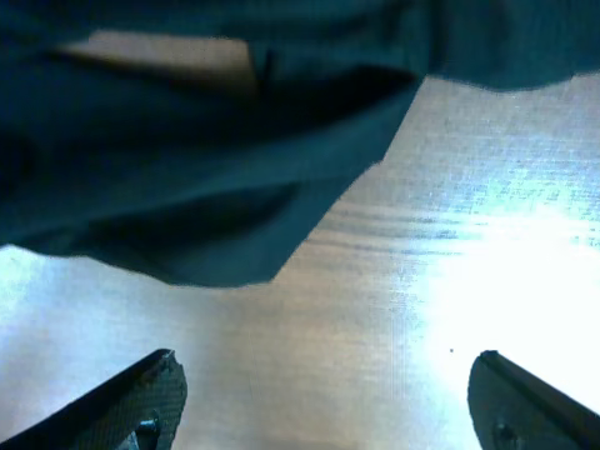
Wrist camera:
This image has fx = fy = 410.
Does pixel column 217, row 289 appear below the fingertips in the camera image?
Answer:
no
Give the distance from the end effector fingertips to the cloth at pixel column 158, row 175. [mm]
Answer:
148 mm
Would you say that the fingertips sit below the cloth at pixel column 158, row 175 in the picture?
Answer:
yes
